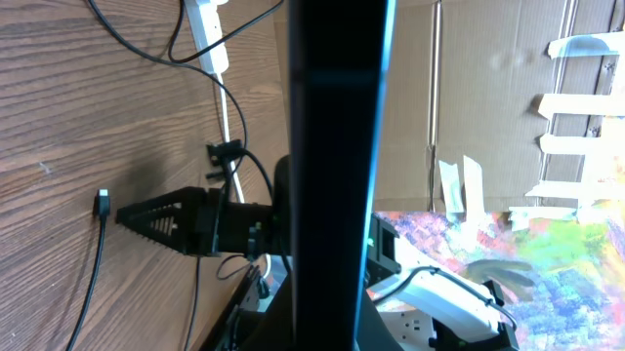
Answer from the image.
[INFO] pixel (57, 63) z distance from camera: 0.29 metres
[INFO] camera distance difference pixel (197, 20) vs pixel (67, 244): 0.19 metres
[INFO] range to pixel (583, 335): 1.09 metres
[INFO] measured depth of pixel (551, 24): 0.79 metres
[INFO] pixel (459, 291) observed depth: 0.41 metres
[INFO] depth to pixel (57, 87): 0.29 metres
